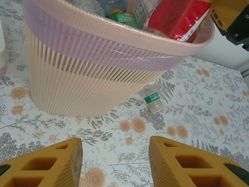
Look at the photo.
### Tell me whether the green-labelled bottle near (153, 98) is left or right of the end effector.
right

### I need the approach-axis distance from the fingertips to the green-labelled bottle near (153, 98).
34.2 cm

